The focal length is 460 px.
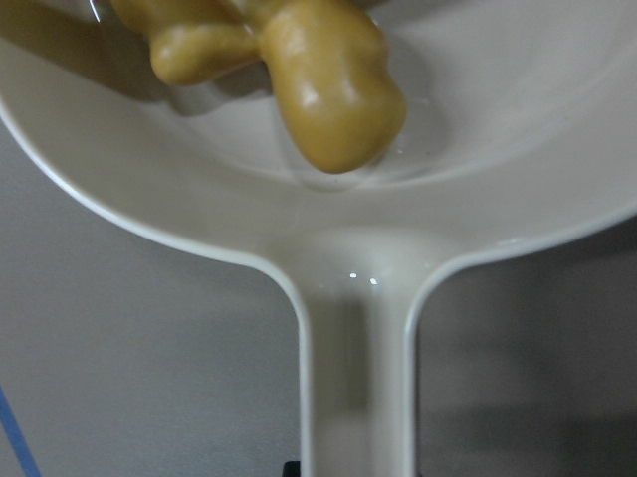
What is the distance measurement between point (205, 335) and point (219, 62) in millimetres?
122

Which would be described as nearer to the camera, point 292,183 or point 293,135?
point 293,135

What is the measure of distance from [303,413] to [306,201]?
0.232 ft

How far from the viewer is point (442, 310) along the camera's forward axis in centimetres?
19.0

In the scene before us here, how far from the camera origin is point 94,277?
215mm

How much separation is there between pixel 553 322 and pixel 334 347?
0.360 feet

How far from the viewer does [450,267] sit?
0.358 feet

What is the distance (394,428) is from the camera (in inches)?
4.80

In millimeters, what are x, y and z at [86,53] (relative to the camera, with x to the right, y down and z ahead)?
(-82, -66, 162)

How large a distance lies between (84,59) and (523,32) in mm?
151

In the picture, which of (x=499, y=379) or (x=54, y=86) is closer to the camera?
(x=54, y=86)

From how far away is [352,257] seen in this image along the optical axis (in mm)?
124

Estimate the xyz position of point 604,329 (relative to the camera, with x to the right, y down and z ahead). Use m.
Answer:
(0.111, 0.034, 0.180)

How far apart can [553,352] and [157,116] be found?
17.9cm

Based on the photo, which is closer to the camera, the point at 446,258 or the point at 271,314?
the point at 446,258

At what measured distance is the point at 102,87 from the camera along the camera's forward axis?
161 mm

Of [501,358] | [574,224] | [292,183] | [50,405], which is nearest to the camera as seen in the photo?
[574,224]

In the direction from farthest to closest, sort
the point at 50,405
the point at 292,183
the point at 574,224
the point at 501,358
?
1. the point at 50,405
2. the point at 501,358
3. the point at 292,183
4. the point at 574,224

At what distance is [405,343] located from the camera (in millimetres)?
117

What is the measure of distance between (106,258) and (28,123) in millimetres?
98

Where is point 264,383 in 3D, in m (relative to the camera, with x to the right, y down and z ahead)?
(-0.025, 0.066, 0.215)

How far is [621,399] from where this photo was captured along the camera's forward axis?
0.611ft

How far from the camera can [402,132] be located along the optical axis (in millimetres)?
168
